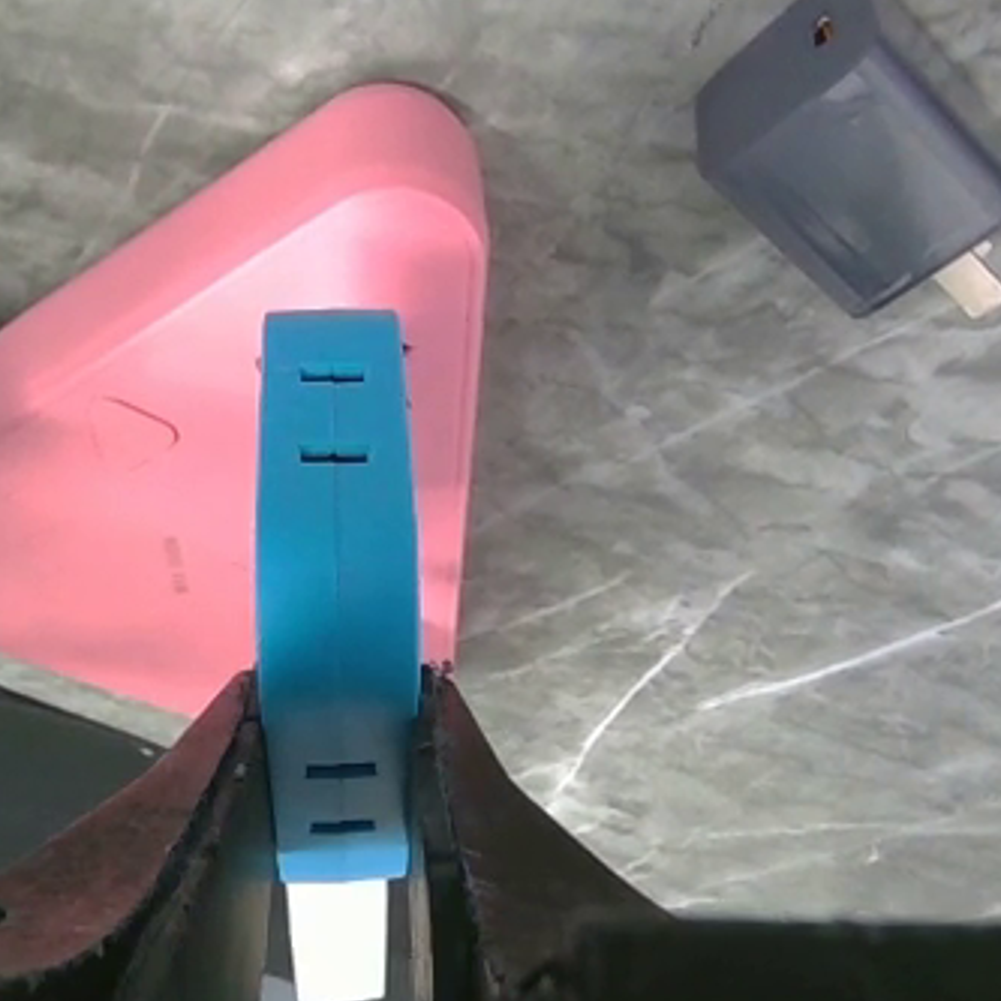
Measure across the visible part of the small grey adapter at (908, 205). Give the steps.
Real size ≈ 5.2 cm
Endpoints: (756, 36), (997, 304)
Size in pixels = √((997 - 756)² + (304 - 36)²) = 360 px
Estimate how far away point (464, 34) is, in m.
0.175
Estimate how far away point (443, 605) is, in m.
0.224
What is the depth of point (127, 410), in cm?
18.7
